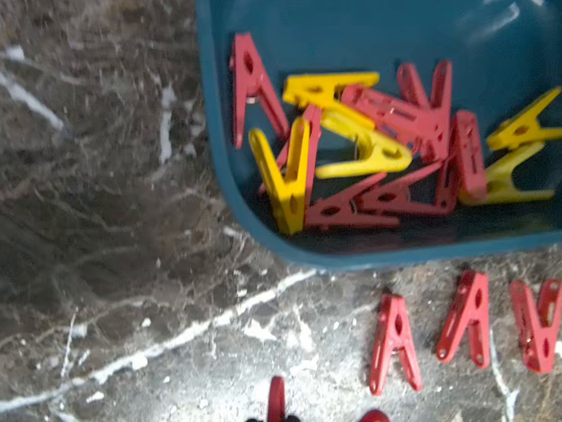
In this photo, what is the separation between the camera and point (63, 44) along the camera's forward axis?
0.597ft

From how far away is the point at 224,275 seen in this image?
0.623 ft

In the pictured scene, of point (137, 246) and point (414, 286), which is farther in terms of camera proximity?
point (414, 286)

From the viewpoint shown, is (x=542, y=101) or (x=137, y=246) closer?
(x=137, y=246)

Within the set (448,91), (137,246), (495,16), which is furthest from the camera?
(495,16)

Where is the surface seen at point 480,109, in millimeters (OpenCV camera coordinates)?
(126, -59, 227)

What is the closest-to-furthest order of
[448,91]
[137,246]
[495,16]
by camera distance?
[137,246], [448,91], [495,16]

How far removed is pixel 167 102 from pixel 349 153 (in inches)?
4.20

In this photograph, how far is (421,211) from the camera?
200mm

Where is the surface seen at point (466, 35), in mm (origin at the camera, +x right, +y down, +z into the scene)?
(116, -102, 228)

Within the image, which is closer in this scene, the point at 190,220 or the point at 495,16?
the point at 190,220

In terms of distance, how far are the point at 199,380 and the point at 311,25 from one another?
0.201 meters

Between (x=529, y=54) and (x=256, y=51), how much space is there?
0.601ft

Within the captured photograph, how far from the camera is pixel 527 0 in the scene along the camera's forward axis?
0.237 metres

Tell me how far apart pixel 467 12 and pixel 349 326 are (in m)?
0.199

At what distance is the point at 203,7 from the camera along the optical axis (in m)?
0.130

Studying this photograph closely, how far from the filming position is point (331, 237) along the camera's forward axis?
0.618 feet

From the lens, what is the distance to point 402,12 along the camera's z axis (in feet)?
0.720

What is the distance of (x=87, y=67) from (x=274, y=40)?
0.103m

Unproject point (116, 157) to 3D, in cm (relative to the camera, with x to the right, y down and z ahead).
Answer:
(-8.9, -2.7, 18.3)

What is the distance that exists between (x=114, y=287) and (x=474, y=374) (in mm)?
228

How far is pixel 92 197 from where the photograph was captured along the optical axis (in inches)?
7.04

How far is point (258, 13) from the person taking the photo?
201 millimetres
